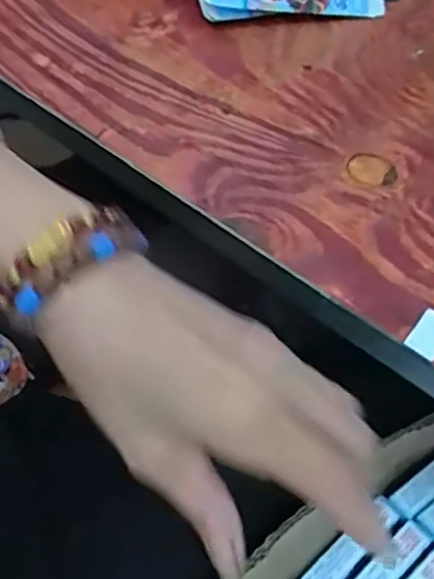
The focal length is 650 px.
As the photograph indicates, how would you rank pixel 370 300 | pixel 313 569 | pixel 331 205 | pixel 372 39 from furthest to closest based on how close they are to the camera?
pixel 372 39 → pixel 313 569 → pixel 331 205 → pixel 370 300

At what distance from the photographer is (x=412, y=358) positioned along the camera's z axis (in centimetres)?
32.4

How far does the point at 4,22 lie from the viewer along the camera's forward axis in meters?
0.497

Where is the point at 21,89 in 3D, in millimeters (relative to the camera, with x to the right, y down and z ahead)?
(-131, -133, 449)

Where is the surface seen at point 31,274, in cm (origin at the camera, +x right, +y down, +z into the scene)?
(-6.5, -0.5, 23.2)

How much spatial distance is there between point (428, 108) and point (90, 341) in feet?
0.996

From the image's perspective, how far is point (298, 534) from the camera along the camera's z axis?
39.6 centimetres

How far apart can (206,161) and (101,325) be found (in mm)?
205

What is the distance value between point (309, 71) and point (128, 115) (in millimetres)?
126

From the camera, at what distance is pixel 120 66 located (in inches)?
18.32

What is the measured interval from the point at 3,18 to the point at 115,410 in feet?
1.247

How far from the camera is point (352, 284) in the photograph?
0.352 m

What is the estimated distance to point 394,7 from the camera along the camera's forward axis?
18.98 inches

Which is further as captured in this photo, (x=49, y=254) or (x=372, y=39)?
(x=372, y=39)

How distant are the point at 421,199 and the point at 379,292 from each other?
73 millimetres

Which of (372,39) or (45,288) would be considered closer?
(45,288)

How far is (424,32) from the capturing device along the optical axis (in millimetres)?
458

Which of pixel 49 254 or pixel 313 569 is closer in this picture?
pixel 49 254

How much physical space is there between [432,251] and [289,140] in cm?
11.9

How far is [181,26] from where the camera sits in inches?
19.15

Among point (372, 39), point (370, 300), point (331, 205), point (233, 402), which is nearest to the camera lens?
point (233, 402)

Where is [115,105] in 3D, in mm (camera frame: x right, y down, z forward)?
(-67, -120, 440)

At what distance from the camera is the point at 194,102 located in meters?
0.440
